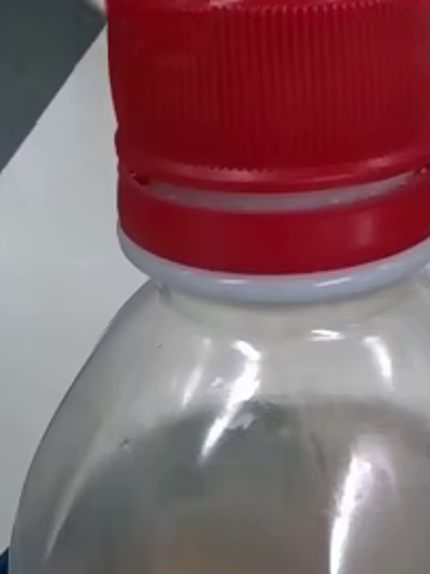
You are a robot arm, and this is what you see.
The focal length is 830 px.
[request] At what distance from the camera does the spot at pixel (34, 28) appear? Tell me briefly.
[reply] Somewhere near 50 centimetres.
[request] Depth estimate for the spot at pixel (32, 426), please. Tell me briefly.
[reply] Somewhere near 46 centimetres.
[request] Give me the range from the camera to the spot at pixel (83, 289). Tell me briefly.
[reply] 47 centimetres or so.
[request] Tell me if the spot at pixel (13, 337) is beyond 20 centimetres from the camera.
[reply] Yes.
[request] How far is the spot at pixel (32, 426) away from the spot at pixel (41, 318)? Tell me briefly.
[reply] Best guess: 6 centimetres.
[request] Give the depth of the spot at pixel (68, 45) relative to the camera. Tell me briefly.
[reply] Its depth is about 49 centimetres.
